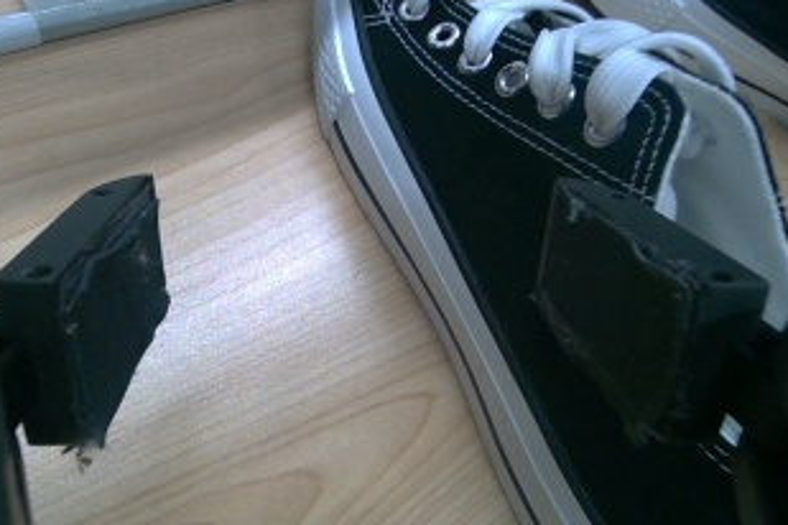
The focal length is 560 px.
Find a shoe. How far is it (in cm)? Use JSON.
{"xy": [488, 95], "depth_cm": 15.3}
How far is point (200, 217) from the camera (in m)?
0.17
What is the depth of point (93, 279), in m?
0.08
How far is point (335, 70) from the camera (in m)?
0.19
